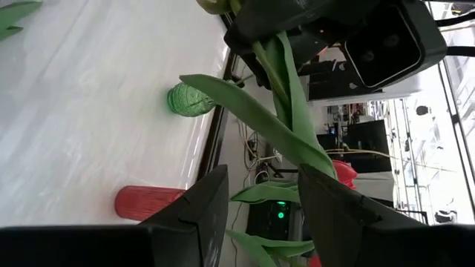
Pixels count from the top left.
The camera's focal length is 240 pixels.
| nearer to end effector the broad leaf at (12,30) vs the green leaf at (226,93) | The green leaf. |
